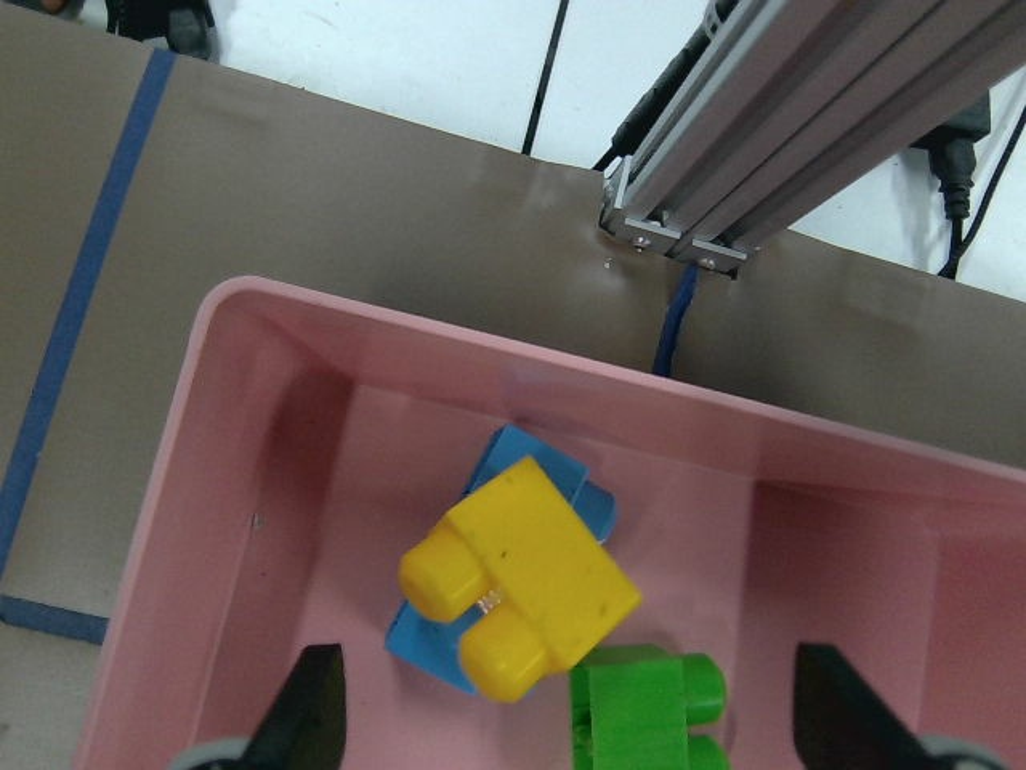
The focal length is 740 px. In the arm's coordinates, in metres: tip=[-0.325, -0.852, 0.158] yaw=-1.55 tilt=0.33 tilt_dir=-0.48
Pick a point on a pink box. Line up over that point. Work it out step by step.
Pink box: pixel (332, 421)
Spot straight below the gripper: (511, 605)
Error right in the picture ≈ -0.066 m
Error up in the picture ≈ 0.071 m
Picture right, in the arm's axes = (cos(yaw), sin(yaw)) = (cos(-1.55), sin(-1.55)) = (0.021, -1.000)
Picture up, in the arm's axes = (-sin(yaw), cos(yaw)) = (1.000, 0.021)
Move = error right × picture right + error up × picture up = -0.066 × (0.021, -1.000) + 0.071 × (1.000, 0.021) = (0.070, 0.067) m
New position = tip + move = (-0.325, -0.852) + (0.070, 0.067) = (-0.255, -0.785) m
Length of the move = √(0.070² + 0.067²) = 0.097 m
Lined up before moving (within 0.02 m)? 0.097 ≥ 0.02, so no
